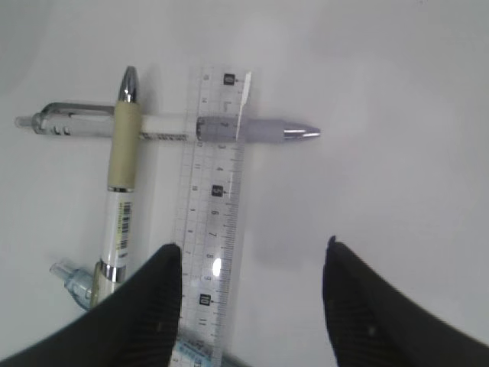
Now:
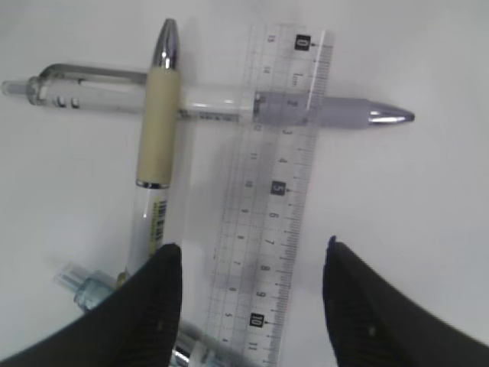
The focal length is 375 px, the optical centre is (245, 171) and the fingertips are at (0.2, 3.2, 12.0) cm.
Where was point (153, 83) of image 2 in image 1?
[119, 113]
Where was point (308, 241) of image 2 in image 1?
[244, 234]
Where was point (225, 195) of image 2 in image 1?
[177, 197]
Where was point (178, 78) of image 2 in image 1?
[138, 109]
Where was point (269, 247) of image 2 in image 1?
[212, 239]
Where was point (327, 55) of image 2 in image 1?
[247, 88]
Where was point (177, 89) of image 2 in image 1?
[138, 117]
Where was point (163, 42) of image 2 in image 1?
[126, 83]
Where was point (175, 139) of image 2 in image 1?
[137, 154]
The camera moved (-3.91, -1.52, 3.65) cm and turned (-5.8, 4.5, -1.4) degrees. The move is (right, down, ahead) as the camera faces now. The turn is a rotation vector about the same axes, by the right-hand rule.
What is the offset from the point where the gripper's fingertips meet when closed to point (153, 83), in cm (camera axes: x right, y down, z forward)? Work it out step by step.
Same point in image 1: (119, 113)
Lens distortion: small
With the camera's turn undone = (119, 113) rotated by (5.8, -4.5, 1.4) degrees = (84, 67)
Parallax in x = 84 - 153 = -69 px
Pixels from centre = 84 - 245 = -161 px
Depth = (focal length * move right - pixels from centre * move ahead) / parallax = (375 * (-3.91) - (-161) * 3.65) / (-69) = (-1466.25 - (-587.65)) / (-69) = -878.6 / (-69) = 12.7 cm
Right of the camera = (x - centre x) * depth / focal length = (153 - 245) * 12.7 / 375 = -3.1 cm
Down from the camera = (y - centre y) * depth / focal length = (83 - 171) * 12.7 / 375 = -3.0 cm
Offset = (right, down, depth) - fingertips = (-3.1, -3.0, 12.7) - (0.2, 3.2, 12.0) = (-3.3, -6.2, 0.7) cm
Between the fingers? no
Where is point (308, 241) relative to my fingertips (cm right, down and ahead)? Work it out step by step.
Same point in image 1: (244, 234)
Lens distortion: small
With the camera's turn undone = (244, 234) rotated by (5.8, -4.5, 1.4) degrees = (214, 195)
Parallax in x = 214 - 308 = -94 px
Pixels from centre = 214 - 245 = -31 px
Depth = (focal length * move right - pixels from centre * move ahead) / parallax = (375 * (-3.91) - (-31) * 3.65) / (-94) = (-1466.25 - (-113.15)) / (-94) = -1353.1 / (-94) = 14.4 cm
Right of the camera = (x - centre x) * depth / focal length = (308 - 245) * 14.4 / 375 = 2.4 cm
Down from the camera = (y - centre y) * depth / focal length = (241 - 171) * 14.4 / 375 = 2.7 cm
Offset = (right, down, depth) - fingertips = (2.4, 2.7, 14.4) - (0.2, 3.2, 12.0) = (2.2, -0.5, 2.4) cm
Between the fingers? no
